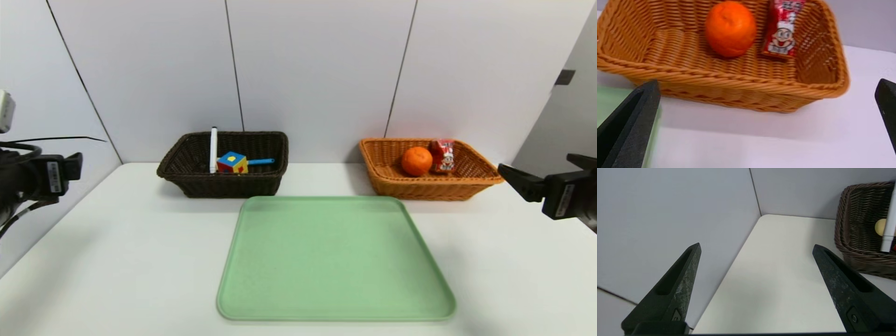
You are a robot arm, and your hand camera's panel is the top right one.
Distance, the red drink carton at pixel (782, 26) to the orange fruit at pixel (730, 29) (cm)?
7.2 cm
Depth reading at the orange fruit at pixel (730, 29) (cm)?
36.3 cm
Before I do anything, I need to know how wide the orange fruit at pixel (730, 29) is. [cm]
7.0 cm
